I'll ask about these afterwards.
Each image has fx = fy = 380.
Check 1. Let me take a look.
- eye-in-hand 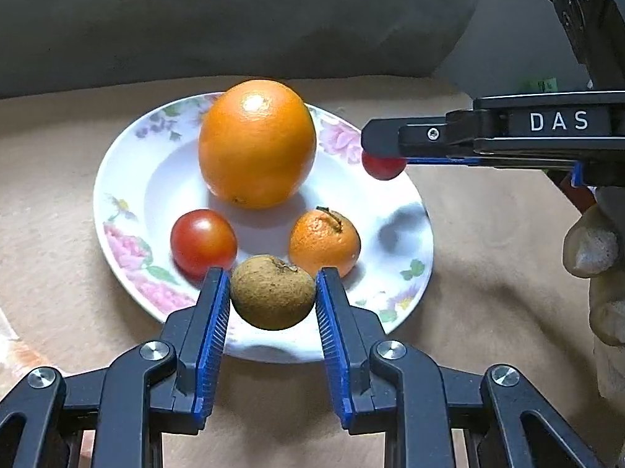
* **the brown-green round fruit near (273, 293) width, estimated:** 27 mm.
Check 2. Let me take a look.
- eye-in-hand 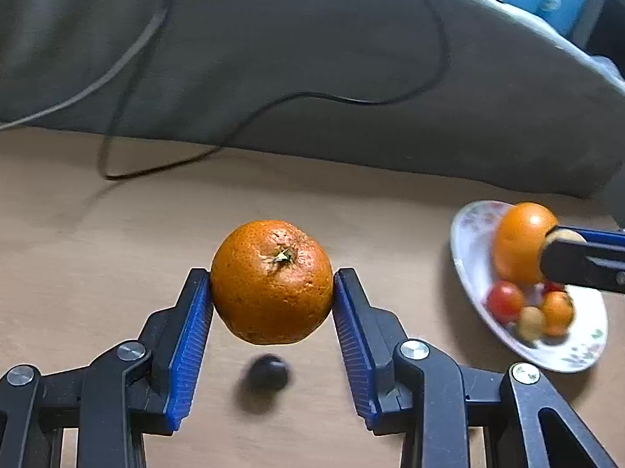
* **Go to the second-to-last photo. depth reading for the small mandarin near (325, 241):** 178 mm.
